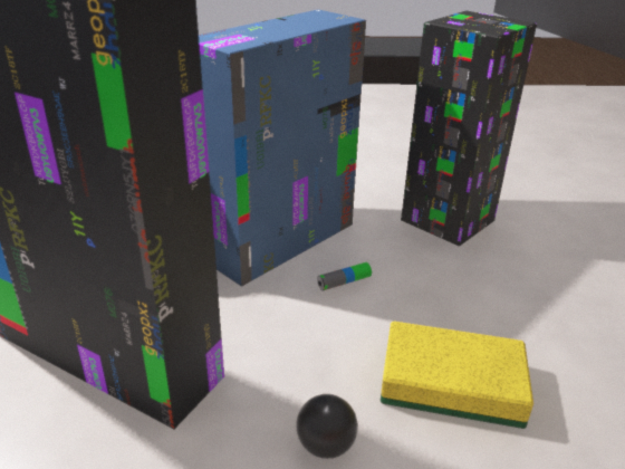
Of the two, the box at (66,126) and point (561,338), the farther is point (561,338).
Measured from the camera, the sponge at (458,374) is 421 mm away.
The depth of the ball at (327,426) is 368 mm.
From the lens, the battery at (344,276) is about 539 mm away.
